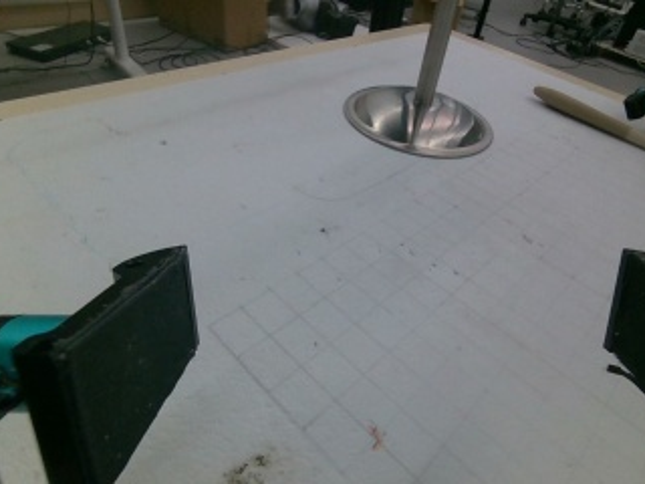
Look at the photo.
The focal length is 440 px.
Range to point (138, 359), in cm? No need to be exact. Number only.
7
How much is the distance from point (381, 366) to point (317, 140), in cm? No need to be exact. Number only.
22
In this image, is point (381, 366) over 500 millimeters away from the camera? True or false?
False
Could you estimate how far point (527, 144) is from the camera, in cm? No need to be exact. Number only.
42
